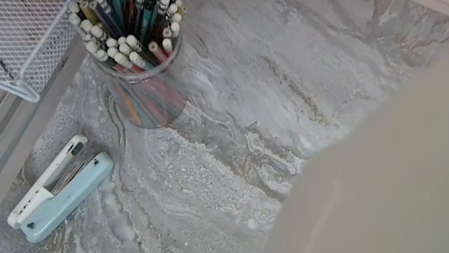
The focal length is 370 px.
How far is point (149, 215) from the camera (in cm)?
41.3
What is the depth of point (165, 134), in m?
0.449
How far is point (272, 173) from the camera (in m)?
0.450
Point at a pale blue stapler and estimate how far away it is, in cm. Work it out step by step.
Position in the image: (80, 168)
Opposite edges: (41, 174), (77, 205)
Size in pixels = √((77 − 41)² + (205 − 174)²) = 48 px
Physical size ≈ 4.9 cm
Distance = focal length × physical size / size in pixels = 370 × 4.9 / 48 = 37.8 cm
